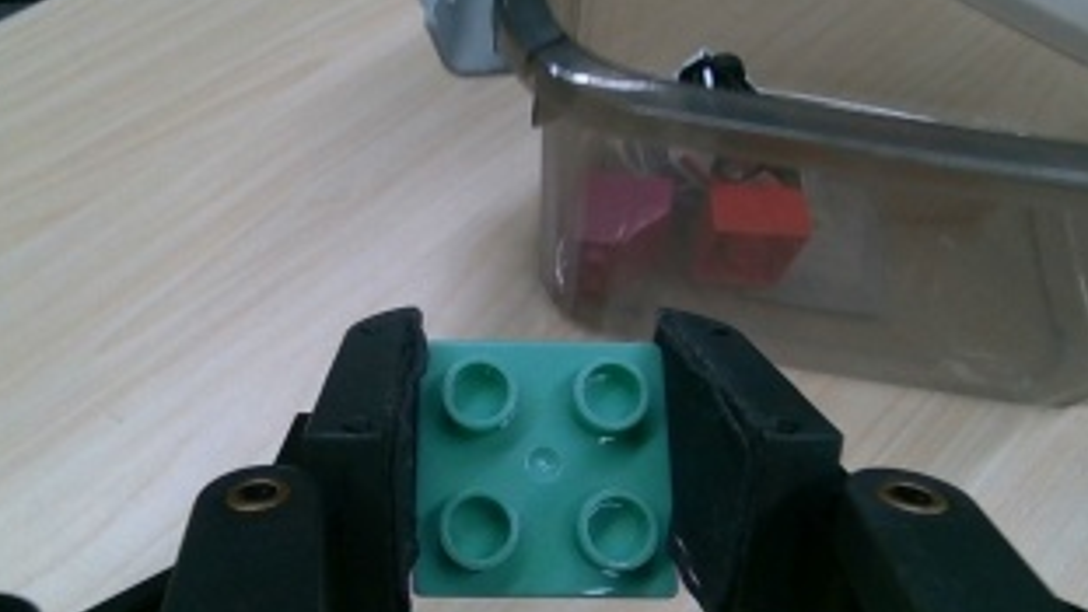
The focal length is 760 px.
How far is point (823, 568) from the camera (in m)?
0.08
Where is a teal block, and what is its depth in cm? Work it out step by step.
Location: (540, 431)
Opposite edges: (544, 344), (544, 596)
Span in pixels = 596 - 344 = 252 px
Real span ≈ 3.1 cm
Depth = focal length × real span / span in pixels = 760 × 3.1 / 252 = 9.3 cm
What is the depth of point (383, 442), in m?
0.07
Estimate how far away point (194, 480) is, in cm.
24.4
